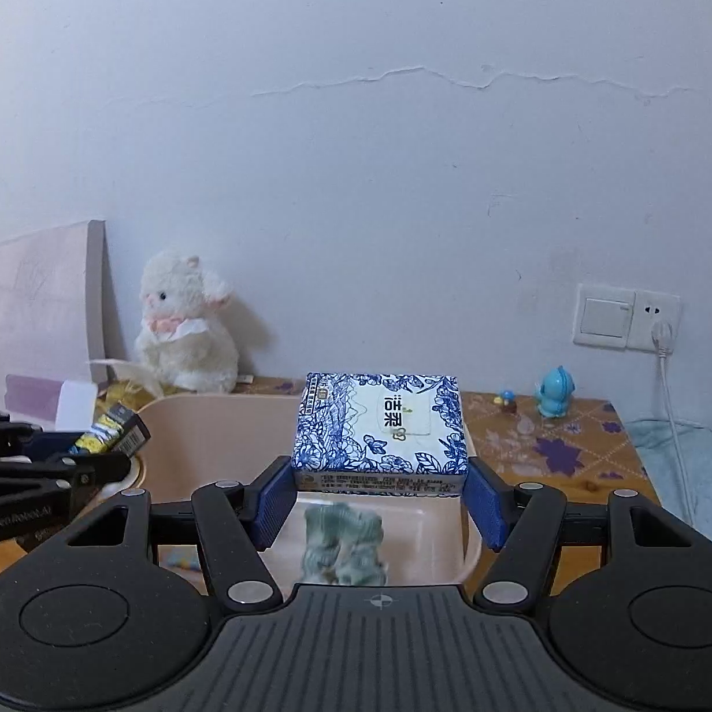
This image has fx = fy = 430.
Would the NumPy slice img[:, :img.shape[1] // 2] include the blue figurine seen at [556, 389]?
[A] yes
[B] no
B
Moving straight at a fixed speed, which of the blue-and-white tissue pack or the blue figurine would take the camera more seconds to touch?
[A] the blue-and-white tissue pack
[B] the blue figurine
B
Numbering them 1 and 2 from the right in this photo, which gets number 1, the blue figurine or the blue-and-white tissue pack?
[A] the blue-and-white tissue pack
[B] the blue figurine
B
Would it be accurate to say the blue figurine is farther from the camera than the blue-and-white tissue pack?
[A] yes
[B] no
A
